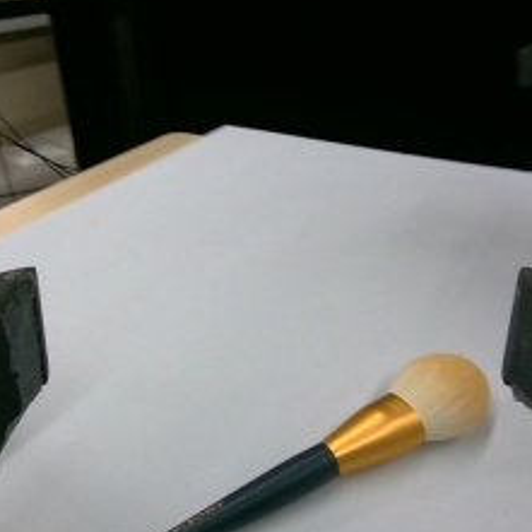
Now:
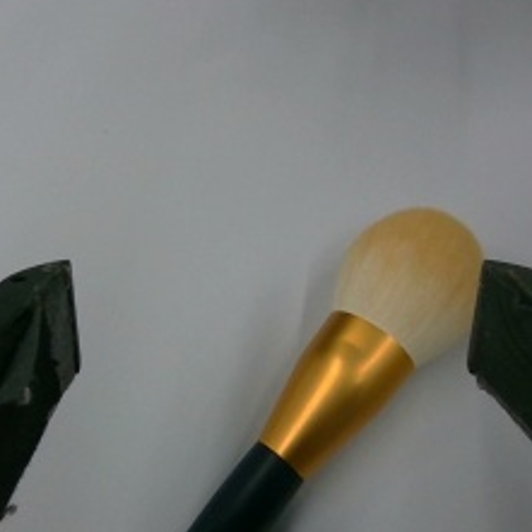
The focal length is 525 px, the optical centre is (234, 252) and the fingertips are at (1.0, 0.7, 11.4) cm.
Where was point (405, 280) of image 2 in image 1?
[429, 383]
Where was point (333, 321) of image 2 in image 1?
[382, 396]
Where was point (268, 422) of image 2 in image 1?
[330, 433]
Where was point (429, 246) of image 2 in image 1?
[449, 370]
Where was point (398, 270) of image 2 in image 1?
[426, 377]
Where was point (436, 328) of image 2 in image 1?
[444, 412]
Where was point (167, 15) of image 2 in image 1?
[330, 225]
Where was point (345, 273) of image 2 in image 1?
[394, 377]
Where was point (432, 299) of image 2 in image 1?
[444, 395]
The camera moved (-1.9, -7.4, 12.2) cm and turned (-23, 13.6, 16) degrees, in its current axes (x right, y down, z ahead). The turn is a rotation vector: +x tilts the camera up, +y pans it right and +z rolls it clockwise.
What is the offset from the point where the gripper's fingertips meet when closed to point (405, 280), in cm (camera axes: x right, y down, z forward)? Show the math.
Same point in image 1: (429, 383)
Lens distortion: small
Corrected for the turn = (429, 383) rotated by (23, -13.6, -16) degrees = (294, 131)
Shift in y = 131 - 280 = -149 px
Pixels from centre = 131 - 252 = -121 px
Depth = (focal length * move down - pixels from centre * move ahead) / shift = (525 * (-7.4) - (-121) * 12.2) / (-149) = (-3885 - (-1476.2)) / (-149) = -2408.8 / (-149) = 16.2 cm
Right of the camera = (x - centre x) * depth / focal length = (405 - 234) * 16.2 / 525 = 5.3 cm
Down from the camera = (y - centre y) * depth / focal length = (280 - 252) * 16.2 / 525 = 0.9 cm
From the fingertips = (right, down, depth) - fingertips = (5.3, 0.9, 16.2) - (1.0, 0.7, 11.4) = (4.3, 0.2, 4.8) cm
Would closing now pinch that exact spot? no
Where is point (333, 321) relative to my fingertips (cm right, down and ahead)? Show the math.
Same point in image 1: (382, 396)
Lens distortion: small
Corrected for the turn = (382, 396) rotated by (23, -13.6, -16) degrees = (255, 155)
Shift in y = 155 - 321 = -166 px
Pixels from centre = 155 - 252 = -97 px
Depth = (focal length * move down - pixels from centre * move ahead) / shift = (525 * (-7.4) - (-97) * 12.2) / (-166) = (-3885 - (-1183.4)) / (-166) = -2701.6 / (-166) = 16.3 cm
Right of the camera = (x - centre x) * depth / focal length = (333 - 234) * 16.3 / 525 = 3.1 cm
Down from the camera = (y - centre y) * depth / focal length = (321 - 252) * 16.3 / 525 = 2.1 cm
From the fingertips = (right, down, depth) - fingertips = (3.1, 2.1, 16.3) - (1.0, 0.7, 11.4) = (2.1, 1.4, 4.9) cm
Would closing now pinch that exact spot? no
